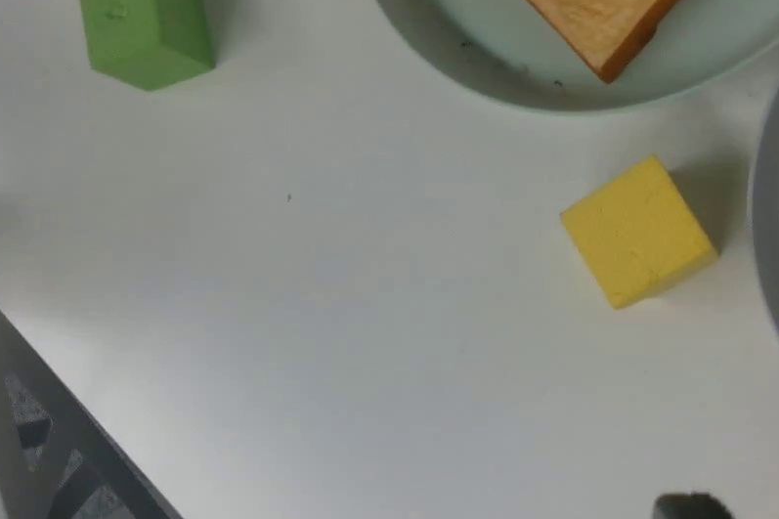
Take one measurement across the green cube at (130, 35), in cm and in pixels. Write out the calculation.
Real size ≈ 4.8 cm
Opposite edges: (85, 35), (210, 35)
Apparent size = 210 − 85 = 125 px
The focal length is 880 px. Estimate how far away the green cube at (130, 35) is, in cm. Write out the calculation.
Distance = focal length × real size ÷ apparent size = 880 × 4.8 ÷ 125 = 33.8 cm
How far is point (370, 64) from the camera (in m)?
0.343
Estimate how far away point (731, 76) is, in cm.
29.8
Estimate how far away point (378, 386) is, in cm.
34.3
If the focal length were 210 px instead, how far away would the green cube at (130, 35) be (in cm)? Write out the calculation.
Distance = focal length × real size ÷ apparent size = 210 × 4.8 ÷ 125 = 8.1 cm
